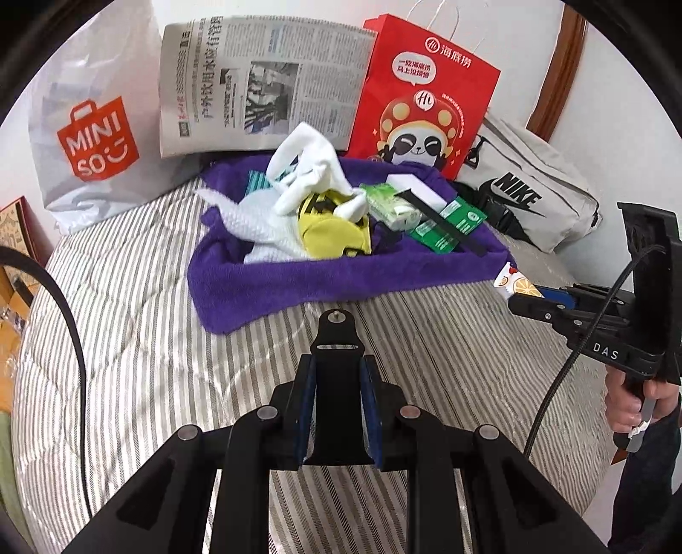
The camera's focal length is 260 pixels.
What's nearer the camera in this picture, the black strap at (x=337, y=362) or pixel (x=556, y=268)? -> black strap at (x=337, y=362)
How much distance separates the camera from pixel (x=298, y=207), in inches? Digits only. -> 9.4
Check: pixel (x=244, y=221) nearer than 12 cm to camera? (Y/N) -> N.
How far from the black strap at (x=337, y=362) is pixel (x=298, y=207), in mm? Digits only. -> 170
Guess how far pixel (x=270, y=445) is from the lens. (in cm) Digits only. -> 6.8
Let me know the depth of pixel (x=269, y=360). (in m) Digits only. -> 0.181
